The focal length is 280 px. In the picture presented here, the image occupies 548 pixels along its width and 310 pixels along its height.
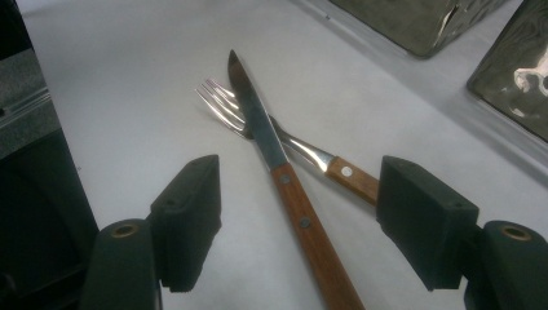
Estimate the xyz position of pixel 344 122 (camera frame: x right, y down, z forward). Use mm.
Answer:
(47, -22, 188)

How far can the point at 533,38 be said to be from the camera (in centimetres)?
13.8

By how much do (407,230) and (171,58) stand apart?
0.735ft

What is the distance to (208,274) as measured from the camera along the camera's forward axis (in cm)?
15.3

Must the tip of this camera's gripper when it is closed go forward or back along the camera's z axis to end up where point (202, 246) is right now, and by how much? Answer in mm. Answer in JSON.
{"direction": "back", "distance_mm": 33}

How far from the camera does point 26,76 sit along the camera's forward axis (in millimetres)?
1222

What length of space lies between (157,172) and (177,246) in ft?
0.43

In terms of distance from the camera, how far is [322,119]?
0.625 ft

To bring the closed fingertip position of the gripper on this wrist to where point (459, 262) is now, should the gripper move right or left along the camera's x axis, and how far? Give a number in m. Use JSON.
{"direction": "right", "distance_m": 0.037}

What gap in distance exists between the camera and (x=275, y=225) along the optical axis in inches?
6.34

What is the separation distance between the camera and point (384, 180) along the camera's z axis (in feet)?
0.31

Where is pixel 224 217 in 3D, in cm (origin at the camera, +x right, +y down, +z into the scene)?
(-2.9, 3.7, 16.7)

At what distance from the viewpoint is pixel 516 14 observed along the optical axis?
142 millimetres

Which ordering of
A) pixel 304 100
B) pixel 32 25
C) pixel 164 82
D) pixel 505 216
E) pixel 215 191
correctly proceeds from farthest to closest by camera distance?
pixel 32 25
pixel 164 82
pixel 304 100
pixel 505 216
pixel 215 191

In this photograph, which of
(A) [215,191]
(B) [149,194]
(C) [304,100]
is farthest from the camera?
(C) [304,100]

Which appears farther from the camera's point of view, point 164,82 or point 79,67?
point 79,67

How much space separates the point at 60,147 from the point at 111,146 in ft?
0.42

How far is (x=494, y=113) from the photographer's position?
17.7 cm

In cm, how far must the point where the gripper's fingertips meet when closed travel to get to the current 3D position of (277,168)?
5.4

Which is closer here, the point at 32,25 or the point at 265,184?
the point at 265,184

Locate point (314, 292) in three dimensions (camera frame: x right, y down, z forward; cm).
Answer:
(2.1, 7.0, 14.3)

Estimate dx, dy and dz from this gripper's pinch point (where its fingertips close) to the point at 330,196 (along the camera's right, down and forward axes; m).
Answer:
(0.024, 0.018, 0.053)

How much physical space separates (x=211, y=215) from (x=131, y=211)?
0.11m

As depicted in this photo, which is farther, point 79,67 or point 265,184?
point 79,67

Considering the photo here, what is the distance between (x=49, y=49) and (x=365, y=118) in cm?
29.1

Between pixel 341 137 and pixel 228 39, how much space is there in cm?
13.3

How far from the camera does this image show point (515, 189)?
0.506ft
